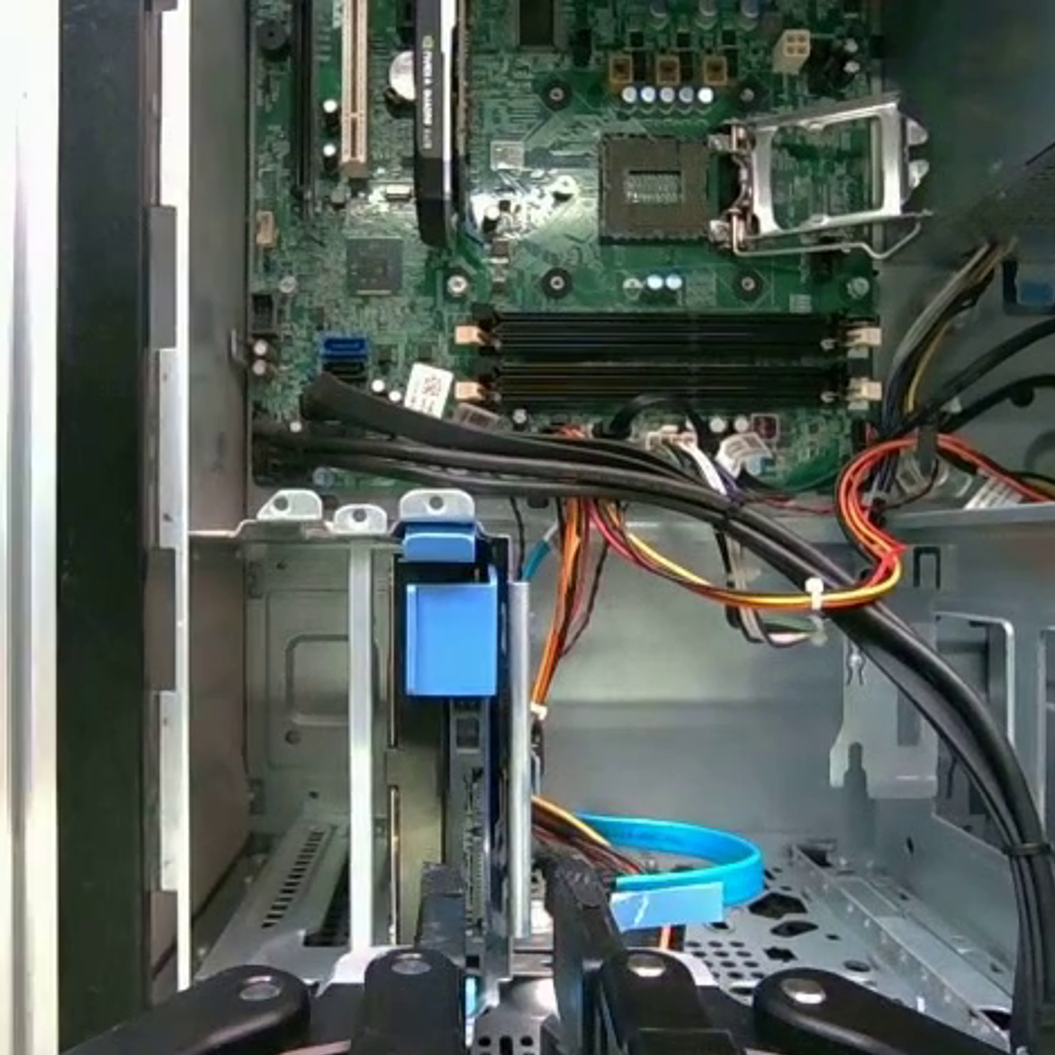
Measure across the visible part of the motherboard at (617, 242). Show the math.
Actual span: about 23.6 cm
Opposite edges: (253, 240), (872, 244)
Span in the image = sqrt((872 - 253)^2 + (244 - 240)^2) = 619 px
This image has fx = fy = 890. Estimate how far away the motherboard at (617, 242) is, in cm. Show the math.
Depth = focal length * actual span / span in the image = 890 * 23.6 / 619 = 33.9 cm
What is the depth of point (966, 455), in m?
0.302
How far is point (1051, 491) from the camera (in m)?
0.336
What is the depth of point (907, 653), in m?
0.257
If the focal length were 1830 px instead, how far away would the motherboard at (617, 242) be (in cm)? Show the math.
Depth = focal length * actual span / span in the image = 1830 * 23.6 / 619 = 69.8 cm
